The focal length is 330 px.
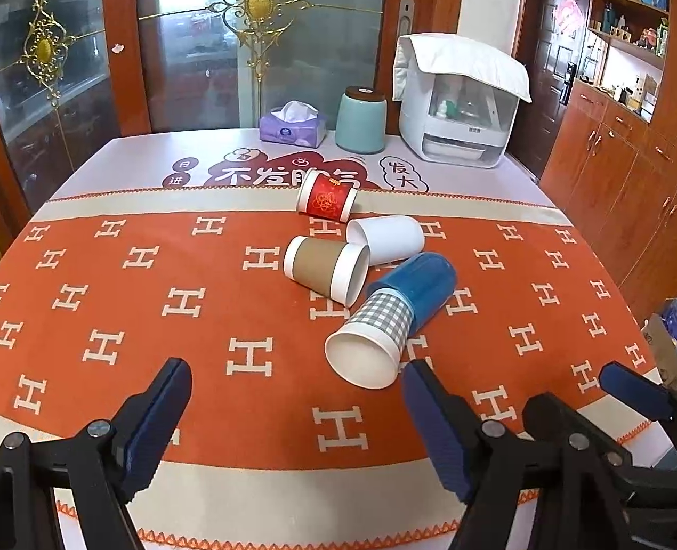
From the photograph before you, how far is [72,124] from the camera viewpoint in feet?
2.294

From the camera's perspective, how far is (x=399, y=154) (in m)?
0.724

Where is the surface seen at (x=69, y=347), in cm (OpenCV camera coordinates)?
(-31.3, 8.9, 28.2)

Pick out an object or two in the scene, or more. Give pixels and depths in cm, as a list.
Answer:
- white cup (387, 238): 41.1 cm
- brown cup (325, 270): 35.6 cm
- red cup (327, 195): 46.5 cm
- purple tissue box (292, 128): 66.4 cm
- grey checked cup (371, 336): 28.2 cm
- blue cup (419, 282): 35.0 cm

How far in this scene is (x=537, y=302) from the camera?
436mm

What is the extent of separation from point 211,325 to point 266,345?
0.068m

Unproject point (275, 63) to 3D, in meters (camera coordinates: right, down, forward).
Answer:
(-0.144, -0.531, 0.688)

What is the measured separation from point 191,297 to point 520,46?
12.648 feet

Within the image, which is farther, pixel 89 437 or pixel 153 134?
pixel 153 134

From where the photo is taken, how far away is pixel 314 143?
687mm

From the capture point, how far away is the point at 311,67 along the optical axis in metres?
0.713

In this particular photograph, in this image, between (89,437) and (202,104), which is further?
(202,104)

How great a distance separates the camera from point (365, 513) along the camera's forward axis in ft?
0.751

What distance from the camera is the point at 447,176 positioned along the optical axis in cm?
68.1

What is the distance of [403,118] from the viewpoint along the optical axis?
0.723m

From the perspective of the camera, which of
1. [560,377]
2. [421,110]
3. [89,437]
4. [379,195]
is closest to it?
[89,437]

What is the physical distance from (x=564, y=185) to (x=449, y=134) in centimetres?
188.6

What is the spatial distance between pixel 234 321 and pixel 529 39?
3904mm
